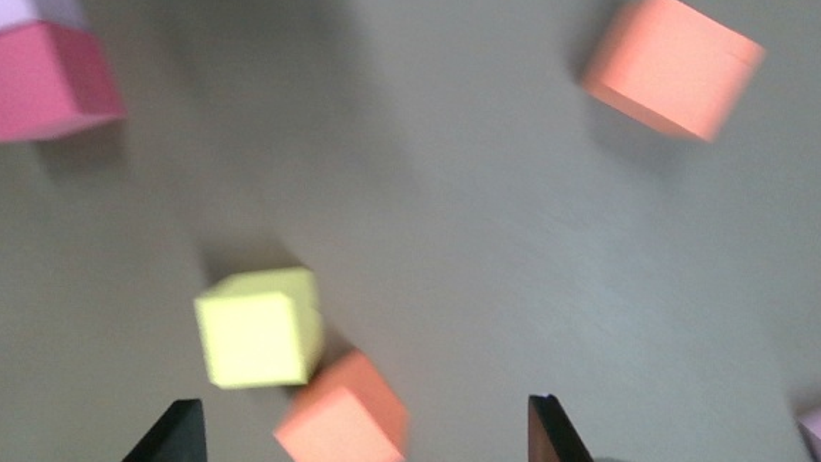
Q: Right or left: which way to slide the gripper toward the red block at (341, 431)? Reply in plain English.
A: In this image, the red block at (341, 431) sits on the gripper's left.
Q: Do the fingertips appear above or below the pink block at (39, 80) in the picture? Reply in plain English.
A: In the picture, the fingertips are below the pink block at (39, 80).
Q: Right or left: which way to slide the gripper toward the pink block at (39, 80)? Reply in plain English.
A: In this image, the pink block at (39, 80) sits on the gripper's left.
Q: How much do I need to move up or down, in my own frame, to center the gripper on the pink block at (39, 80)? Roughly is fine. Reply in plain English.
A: The up/down move of the end effector in its own frame that lines it up with the pink block at (39, 80) is 11 cm up.
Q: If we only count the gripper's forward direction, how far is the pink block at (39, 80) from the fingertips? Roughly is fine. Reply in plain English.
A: The approach depth from the fingertips to the pink block at (39, 80) is about 19 cm.
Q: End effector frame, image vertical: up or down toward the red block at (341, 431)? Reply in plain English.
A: To aim directly at the red block at (341, 431), the end effector must shift, in its own camera frame, down.
